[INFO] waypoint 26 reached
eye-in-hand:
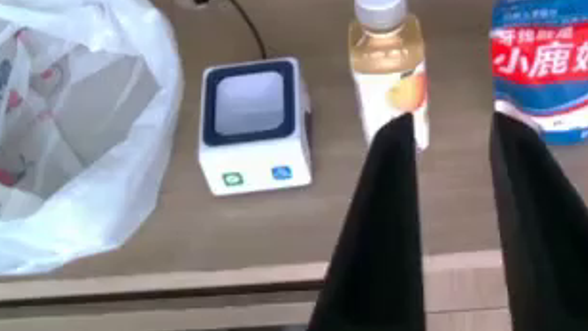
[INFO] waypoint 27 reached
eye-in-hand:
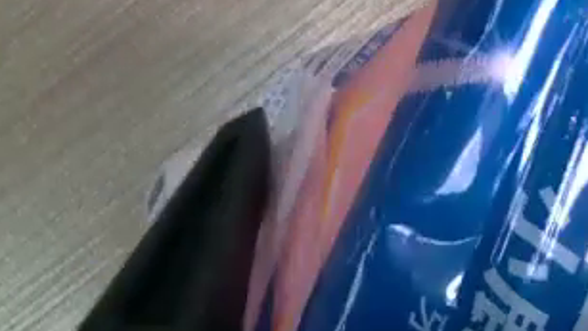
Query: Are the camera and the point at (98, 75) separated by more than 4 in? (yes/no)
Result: yes
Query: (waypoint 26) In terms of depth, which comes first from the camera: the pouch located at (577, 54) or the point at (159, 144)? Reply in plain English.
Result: Pretty sure it's the pouch located at (577, 54).
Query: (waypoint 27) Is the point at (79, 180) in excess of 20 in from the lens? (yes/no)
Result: no
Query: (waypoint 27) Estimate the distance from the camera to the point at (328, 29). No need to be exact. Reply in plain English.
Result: Around 8 in.
